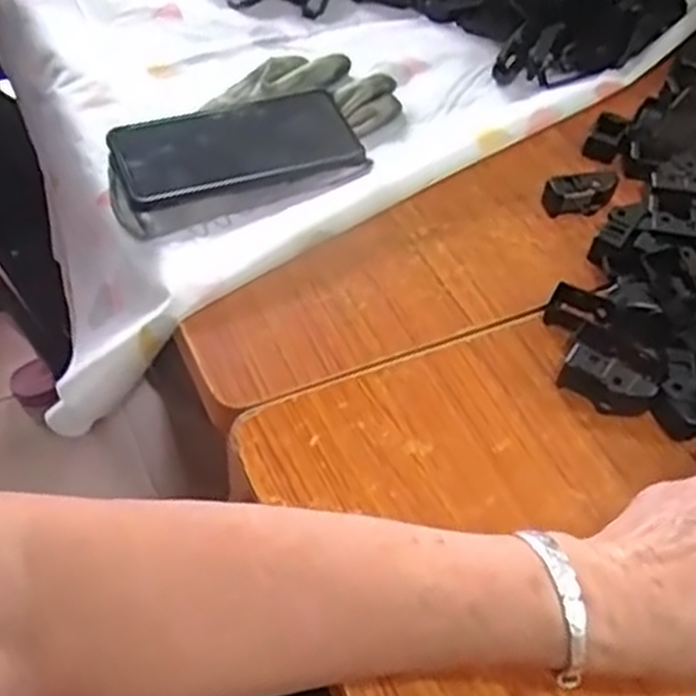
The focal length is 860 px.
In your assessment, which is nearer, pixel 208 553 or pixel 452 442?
pixel 208 553

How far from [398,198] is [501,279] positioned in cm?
9.2

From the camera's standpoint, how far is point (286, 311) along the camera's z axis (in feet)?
1.657

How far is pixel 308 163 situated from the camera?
0.574 metres

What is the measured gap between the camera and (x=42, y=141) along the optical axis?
645 mm

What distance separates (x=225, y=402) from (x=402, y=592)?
0.609 feet

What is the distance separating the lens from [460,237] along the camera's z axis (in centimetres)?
55.7

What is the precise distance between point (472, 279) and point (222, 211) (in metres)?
0.164

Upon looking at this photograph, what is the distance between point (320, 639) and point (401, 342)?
0.225m

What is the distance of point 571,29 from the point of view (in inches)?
26.42

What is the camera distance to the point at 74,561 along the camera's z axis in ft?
0.955

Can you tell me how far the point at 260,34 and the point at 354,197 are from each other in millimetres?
201

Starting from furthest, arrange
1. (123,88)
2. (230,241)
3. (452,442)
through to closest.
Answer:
(123,88) → (230,241) → (452,442)

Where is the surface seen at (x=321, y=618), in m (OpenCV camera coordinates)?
(-0.009, 0.096, 0.304)

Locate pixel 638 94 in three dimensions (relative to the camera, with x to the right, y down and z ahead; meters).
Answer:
(0.219, -0.192, 0.657)

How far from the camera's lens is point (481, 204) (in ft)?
1.882

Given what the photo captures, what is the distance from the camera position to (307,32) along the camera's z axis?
0.693m

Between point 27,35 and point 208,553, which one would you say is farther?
point 27,35

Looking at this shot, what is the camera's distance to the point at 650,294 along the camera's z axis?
49.1 cm

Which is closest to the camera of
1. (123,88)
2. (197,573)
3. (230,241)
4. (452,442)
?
(197,573)

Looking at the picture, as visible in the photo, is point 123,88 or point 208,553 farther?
point 123,88

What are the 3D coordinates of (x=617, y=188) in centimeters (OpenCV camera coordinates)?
(18.2, -10.8, 58.8)

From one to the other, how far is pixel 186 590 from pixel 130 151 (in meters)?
0.331
